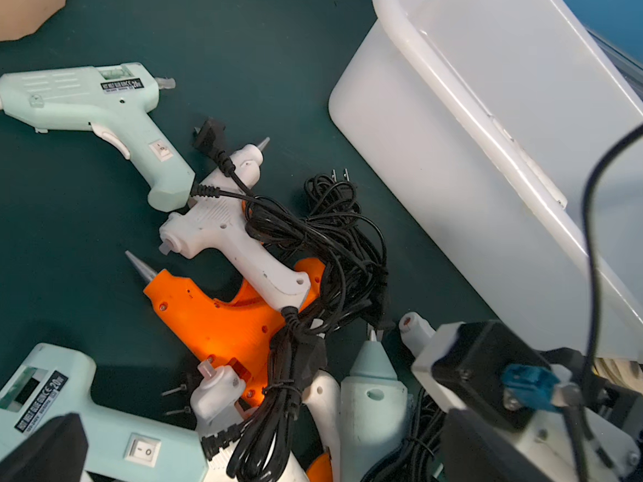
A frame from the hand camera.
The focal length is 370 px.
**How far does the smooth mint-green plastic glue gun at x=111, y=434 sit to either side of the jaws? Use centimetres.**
7.4 to the left

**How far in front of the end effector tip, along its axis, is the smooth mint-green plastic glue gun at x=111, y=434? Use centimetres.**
4.9

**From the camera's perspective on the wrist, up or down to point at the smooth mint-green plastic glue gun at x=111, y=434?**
down

